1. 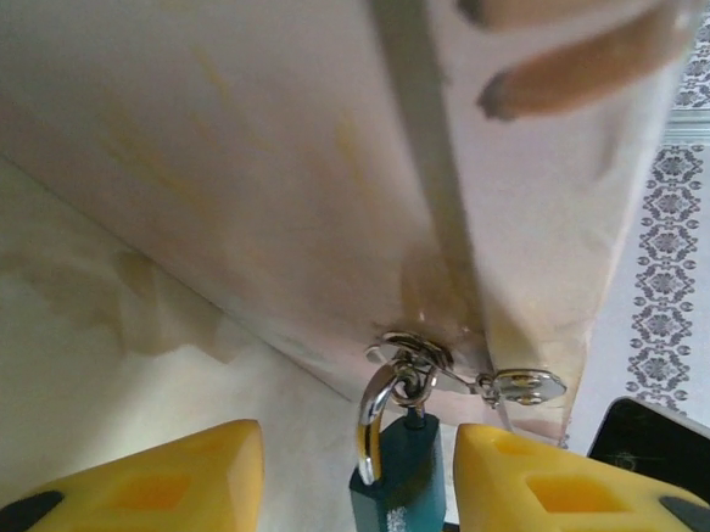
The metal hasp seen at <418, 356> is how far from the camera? 89 mm.
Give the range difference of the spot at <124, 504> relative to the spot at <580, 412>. -580 mm.
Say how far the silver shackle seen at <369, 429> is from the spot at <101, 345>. 54 mm.
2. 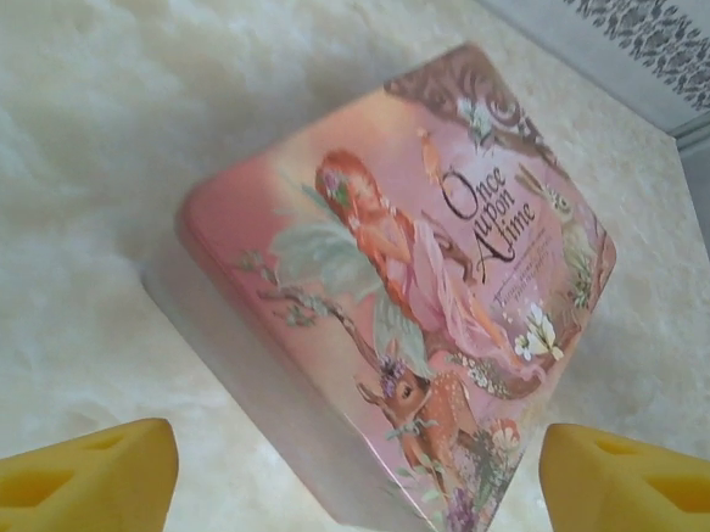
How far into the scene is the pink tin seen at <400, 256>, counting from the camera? 215 mm.
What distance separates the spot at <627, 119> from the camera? 658 mm.
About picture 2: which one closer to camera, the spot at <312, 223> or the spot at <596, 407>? The spot at <312, 223>.
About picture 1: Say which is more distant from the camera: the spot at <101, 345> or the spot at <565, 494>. The spot at <101, 345>.
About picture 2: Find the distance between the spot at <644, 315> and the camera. 507 mm.
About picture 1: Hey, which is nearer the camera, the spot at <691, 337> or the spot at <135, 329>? The spot at <135, 329>.
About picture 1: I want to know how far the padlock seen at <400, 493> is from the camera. 87 mm.
